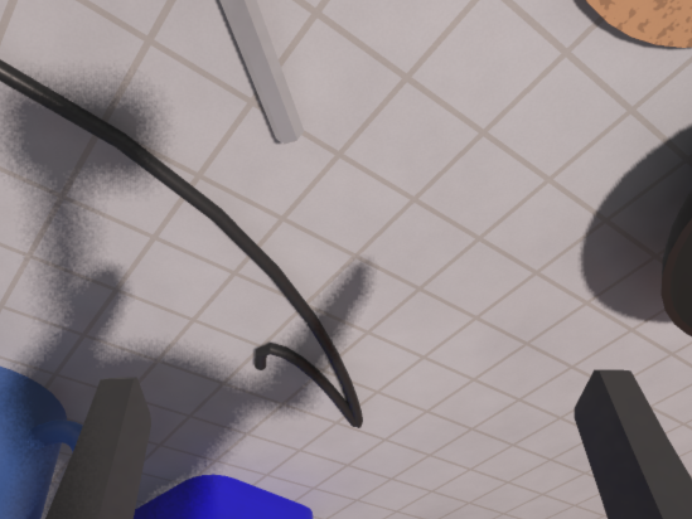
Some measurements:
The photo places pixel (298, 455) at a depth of 350 mm.
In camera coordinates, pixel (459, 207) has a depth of 229 mm.
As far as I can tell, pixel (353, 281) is 253 mm from the camera.
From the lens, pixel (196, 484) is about 355 mm away.
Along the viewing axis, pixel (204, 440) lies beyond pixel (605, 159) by 113 mm.
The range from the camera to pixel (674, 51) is 192 mm.
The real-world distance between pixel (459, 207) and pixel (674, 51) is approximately 82 mm.
